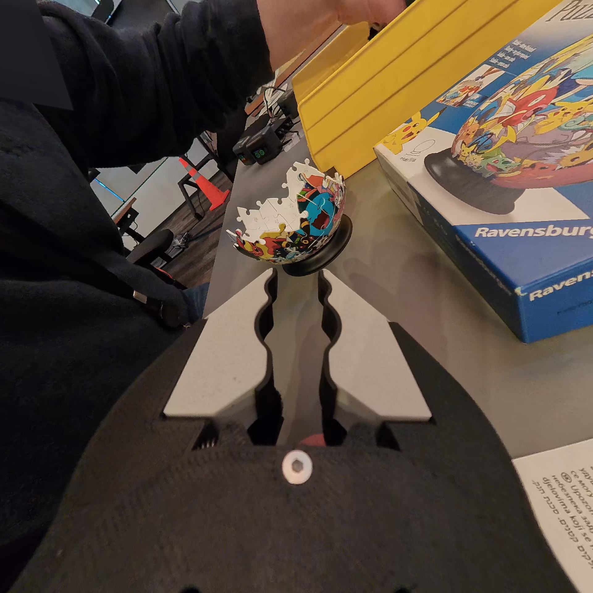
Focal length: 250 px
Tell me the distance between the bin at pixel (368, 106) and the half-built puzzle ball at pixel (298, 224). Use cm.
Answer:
17.8 cm
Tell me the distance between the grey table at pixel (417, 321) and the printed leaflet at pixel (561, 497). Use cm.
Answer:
9.3 cm
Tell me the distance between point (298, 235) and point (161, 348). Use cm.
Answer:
21.0 cm
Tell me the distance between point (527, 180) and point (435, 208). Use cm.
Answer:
3.9 cm
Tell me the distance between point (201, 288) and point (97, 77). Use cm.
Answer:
30.6 cm
